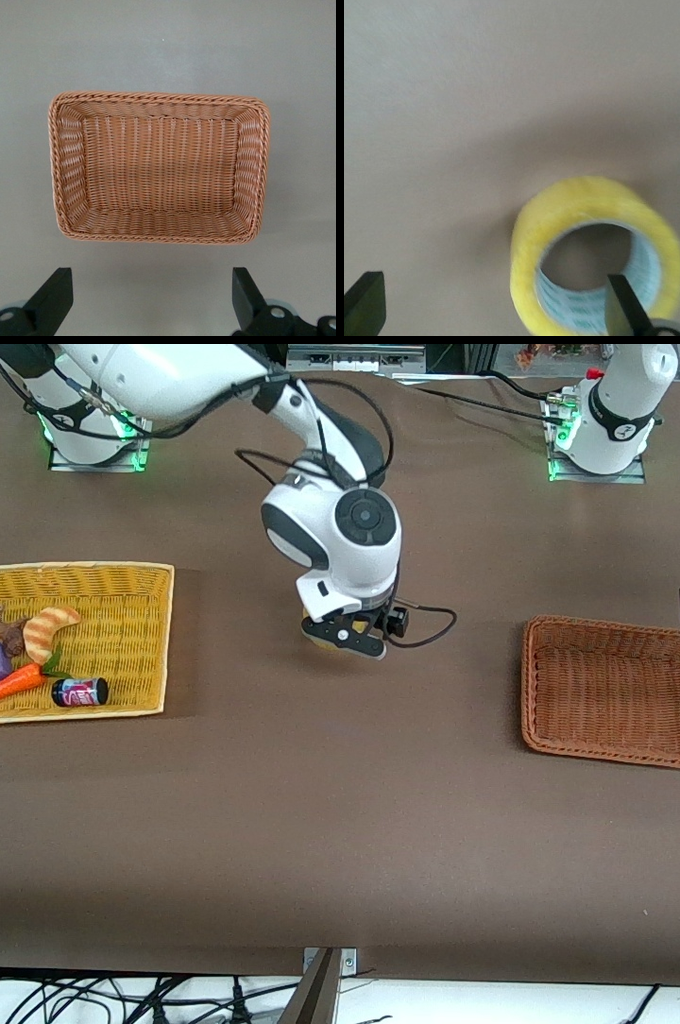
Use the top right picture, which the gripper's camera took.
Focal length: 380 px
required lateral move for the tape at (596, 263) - Right.
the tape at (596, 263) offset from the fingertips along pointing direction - 11.2 cm.
